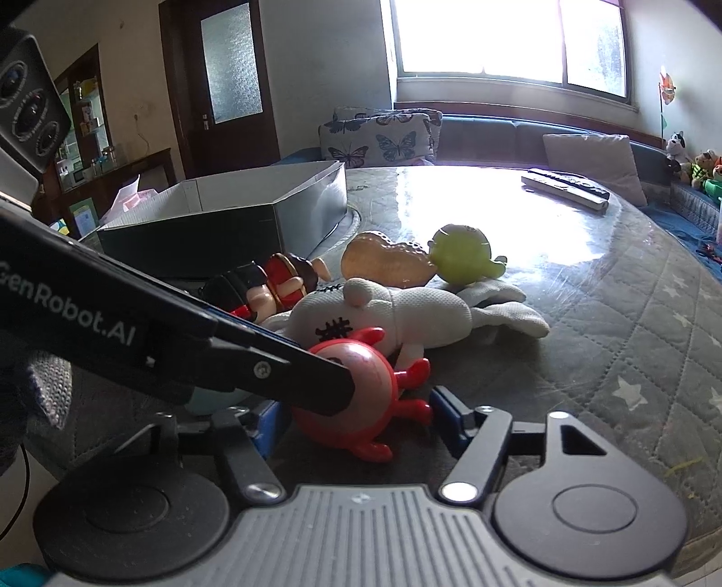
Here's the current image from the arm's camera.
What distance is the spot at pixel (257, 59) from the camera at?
Maybe 70 in.

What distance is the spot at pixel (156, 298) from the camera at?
Maybe 3 in.

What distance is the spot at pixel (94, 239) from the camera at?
Maybe 23 in.

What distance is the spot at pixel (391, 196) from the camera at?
Maybe 19 in.

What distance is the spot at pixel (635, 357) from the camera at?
Maybe 7 in.

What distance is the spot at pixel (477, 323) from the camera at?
Maybe 8 in.

